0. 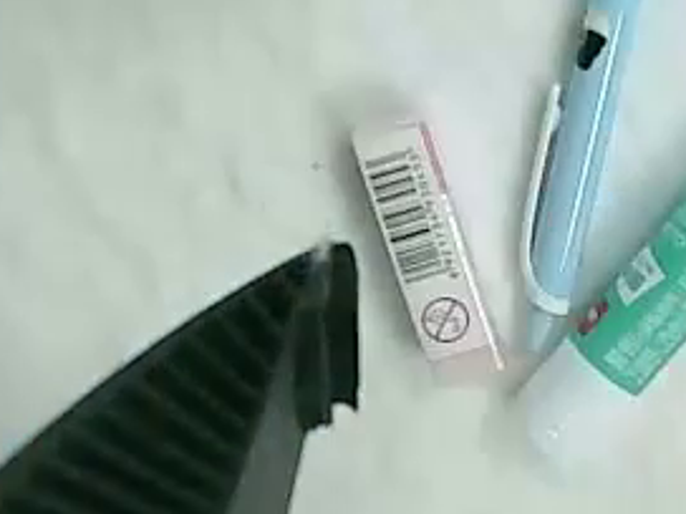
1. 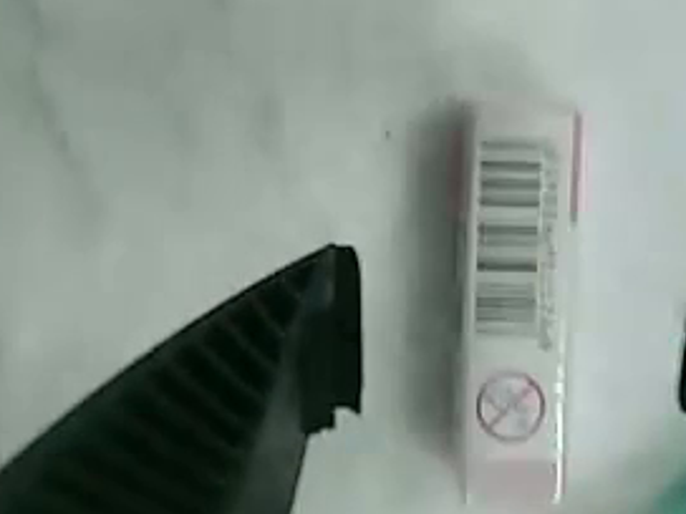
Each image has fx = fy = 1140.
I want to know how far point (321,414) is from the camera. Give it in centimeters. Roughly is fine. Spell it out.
thirteen centimetres
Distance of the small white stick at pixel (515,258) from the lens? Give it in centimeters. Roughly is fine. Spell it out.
eighteen centimetres
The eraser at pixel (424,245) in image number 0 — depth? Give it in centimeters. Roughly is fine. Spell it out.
twenty-five centimetres
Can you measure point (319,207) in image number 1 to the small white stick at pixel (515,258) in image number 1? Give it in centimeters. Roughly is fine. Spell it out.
three centimetres
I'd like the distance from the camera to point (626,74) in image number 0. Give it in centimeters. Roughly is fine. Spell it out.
twenty-four centimetres
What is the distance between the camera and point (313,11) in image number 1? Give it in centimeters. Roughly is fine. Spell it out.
eighteen centimetres
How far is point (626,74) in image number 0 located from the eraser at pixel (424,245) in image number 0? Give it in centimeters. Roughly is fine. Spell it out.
six centimetres
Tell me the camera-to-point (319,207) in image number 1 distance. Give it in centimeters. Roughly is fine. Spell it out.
eighteen centimetres
